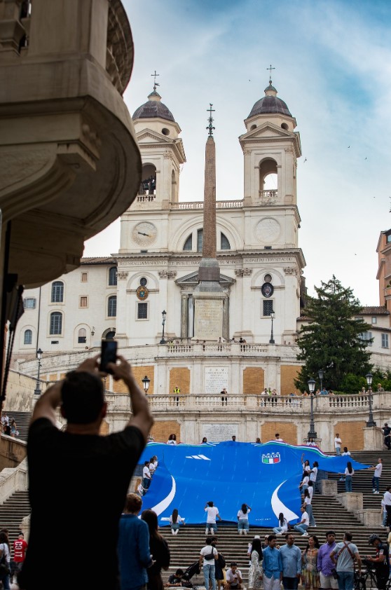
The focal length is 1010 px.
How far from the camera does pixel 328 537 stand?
19047 mm

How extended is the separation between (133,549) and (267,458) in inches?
1105

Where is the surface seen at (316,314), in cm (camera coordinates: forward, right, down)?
(6309, 758, 121)

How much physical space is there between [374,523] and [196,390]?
1152 inches

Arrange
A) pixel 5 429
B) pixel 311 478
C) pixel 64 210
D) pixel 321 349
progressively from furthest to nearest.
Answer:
pixel 321 349, pixel 5 429, pixel 311 478, pixel 64 210

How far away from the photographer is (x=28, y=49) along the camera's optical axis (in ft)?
25.8

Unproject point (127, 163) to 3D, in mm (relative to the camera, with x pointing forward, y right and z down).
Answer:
(8344, -567, -1090)

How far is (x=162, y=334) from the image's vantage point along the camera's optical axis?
79625 millimetres

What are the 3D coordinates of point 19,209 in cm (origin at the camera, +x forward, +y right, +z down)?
(770, -135, -66)

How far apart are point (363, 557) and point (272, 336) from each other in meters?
50.8

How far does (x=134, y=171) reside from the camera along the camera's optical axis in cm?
844

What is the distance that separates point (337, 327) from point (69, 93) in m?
55.6

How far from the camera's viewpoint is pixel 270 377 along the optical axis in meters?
62.4

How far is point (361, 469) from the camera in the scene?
124 ft

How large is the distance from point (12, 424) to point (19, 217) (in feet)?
112

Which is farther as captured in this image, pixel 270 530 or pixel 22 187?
pixel 270 530

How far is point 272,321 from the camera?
78.5 m

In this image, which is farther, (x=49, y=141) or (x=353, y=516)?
(x=353, y=516)

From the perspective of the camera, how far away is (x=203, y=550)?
21812mm

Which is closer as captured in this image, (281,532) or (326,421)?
(281,532)

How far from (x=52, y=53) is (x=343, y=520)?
1015 inches

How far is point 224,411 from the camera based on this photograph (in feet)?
153

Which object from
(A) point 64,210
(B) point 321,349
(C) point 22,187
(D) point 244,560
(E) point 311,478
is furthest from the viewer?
(B) point 321,349
